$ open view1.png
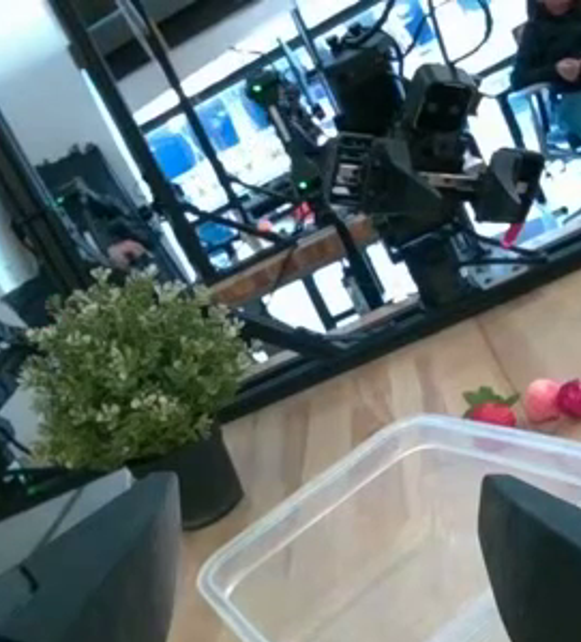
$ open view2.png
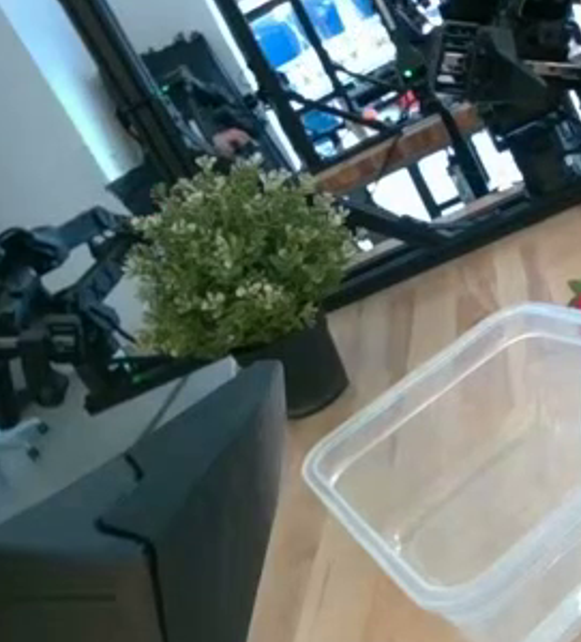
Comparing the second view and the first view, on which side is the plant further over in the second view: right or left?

Right

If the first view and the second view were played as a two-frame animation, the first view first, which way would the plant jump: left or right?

Right

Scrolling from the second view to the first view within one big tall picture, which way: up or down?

Up

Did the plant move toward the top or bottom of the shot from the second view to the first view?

Bottom

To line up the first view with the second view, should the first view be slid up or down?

Up

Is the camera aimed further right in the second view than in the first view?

No

